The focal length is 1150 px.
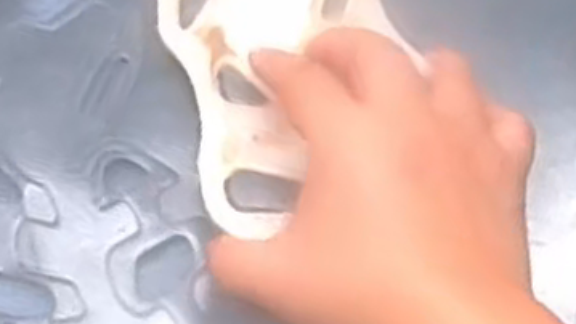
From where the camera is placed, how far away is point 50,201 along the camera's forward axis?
46.3 centimetres

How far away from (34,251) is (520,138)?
195 millimetres

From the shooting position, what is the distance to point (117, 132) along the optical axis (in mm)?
476

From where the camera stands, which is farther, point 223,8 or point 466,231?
point 223,8

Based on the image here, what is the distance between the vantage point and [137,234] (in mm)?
457

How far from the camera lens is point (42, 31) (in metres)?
0.499

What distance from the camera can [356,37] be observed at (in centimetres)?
43.3

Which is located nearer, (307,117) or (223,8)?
(307,117)

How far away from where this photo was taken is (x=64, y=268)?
453 millimetres

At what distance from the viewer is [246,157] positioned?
0.450 metres

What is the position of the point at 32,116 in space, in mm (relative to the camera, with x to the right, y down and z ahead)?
(-107, -19, 478)

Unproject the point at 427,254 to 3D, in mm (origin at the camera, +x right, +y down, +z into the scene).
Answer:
(45, 30, 374)

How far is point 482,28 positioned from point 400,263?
16.2 centimetres

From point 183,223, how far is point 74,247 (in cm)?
4.4

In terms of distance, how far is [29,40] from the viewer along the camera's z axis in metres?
0.496

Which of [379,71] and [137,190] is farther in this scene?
[137,190]

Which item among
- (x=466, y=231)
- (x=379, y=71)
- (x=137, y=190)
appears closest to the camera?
(x=466, y=231)

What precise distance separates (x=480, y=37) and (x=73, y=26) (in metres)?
0.178

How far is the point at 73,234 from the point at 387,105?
14.0 centimetres

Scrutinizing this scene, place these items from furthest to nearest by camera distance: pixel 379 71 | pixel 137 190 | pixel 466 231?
pixel 137 190 > pixel 379 71 > pixel 466 231

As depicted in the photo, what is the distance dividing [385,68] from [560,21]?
123mm

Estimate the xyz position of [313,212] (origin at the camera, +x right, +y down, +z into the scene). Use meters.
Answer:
(0.009, 0.017, 0.398)

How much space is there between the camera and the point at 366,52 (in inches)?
16.81
